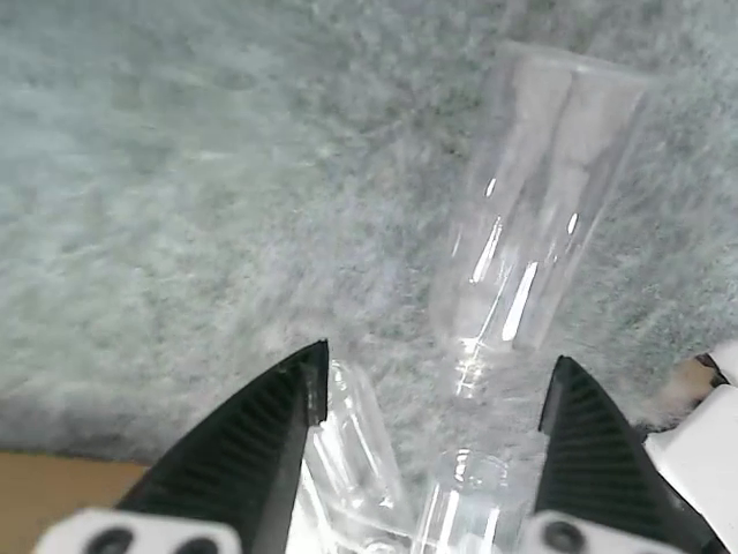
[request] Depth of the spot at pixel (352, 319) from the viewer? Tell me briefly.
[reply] It's roughly 19.8 centimetres from the lens.
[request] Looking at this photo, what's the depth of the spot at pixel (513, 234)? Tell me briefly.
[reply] The depth is 18.6 centimetres.
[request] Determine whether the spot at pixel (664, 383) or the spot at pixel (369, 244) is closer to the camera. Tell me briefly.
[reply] Looks like the spot at pixel (369, 244).
